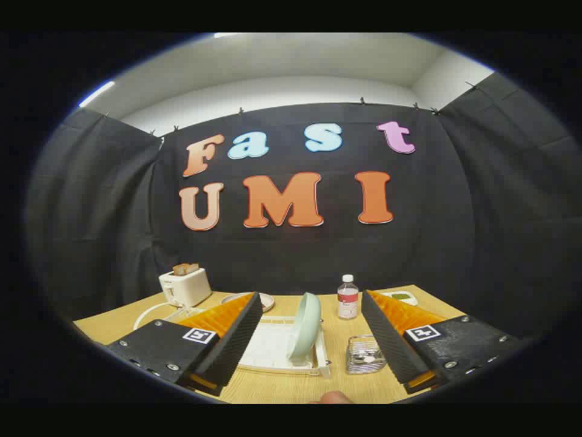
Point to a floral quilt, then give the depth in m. This photo doesn't show any floral quilt.
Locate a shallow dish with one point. (267, 299)
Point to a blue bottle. I'd need a view that shows the blue bottle, and this one doesn't.
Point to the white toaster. (186, 285)
